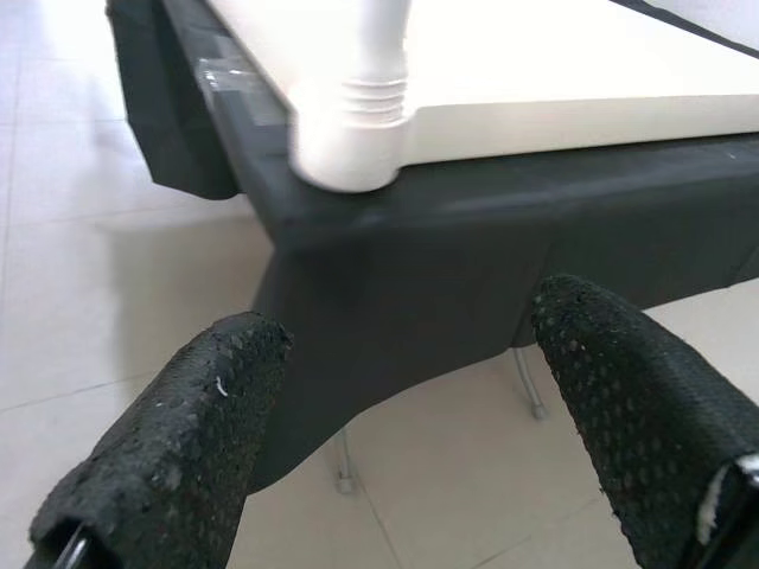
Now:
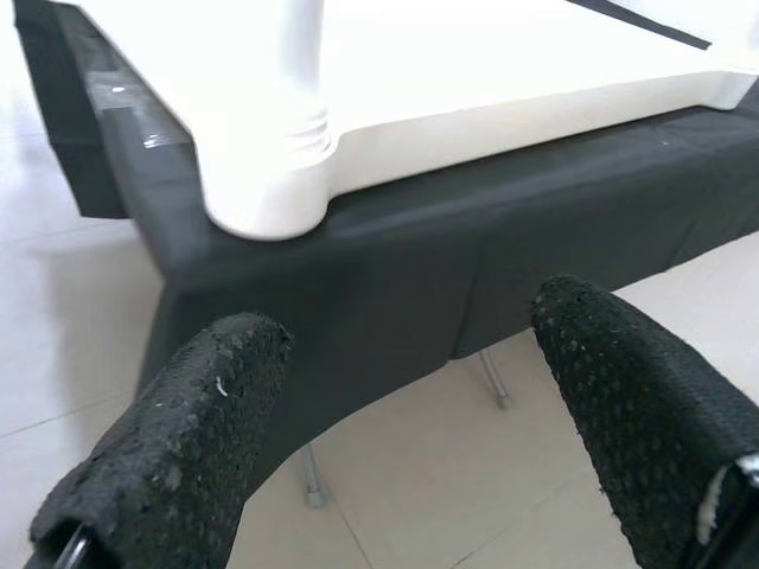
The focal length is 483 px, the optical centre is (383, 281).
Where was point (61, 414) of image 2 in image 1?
[116, 380]
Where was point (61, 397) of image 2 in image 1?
[116, 365]
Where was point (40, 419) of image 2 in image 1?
[97, 383]
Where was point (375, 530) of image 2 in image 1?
[401, 522]
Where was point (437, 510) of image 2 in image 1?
[463, 510]
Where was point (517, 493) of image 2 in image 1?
[545, 503]
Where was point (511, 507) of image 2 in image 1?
[538, 516]
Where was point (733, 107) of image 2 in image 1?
out of view
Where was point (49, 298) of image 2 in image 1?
[111, 272]
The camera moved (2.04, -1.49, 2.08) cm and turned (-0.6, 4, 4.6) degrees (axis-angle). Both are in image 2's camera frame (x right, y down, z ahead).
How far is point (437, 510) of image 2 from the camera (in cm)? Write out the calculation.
Match in image 1: (463, 510)
Lens distortion: small
Corrected for the turn = (463, 510) rotated by (0.6, -4, -4.6) degrees = (446, 496)
Shift in y = 496 - 510 = -14 px
Pixels from centre = 496 - 281 = 215 px
Depth = (focal length * move down - pixels from centre * move ahead) / shift = (483 * (-1.49) - 215 * 2.08) / (-14) = (-719.67 - 447.2) / (-14) = -1166.87 / (-14) = 83.3 cm
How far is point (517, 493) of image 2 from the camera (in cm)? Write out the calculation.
Match in image 1: (545, 503)
Lens distortion: small
Corrected for the turn = (545, 503) rotated by (0.6, -4, -4.6) degrees = (524, 480)
Shift in y = 480 - 493 = -13 px
Pixels from centre = 480 - 281 = 199 px
Depth = (focal length * move down - pixels from centre * move ahead) / shift = (483 * (-1.49) - 199 * 2.08) / (-13) = (-719.67 - 413.92) / (-13) = -1133.59 / (-13) = 87.2 cm
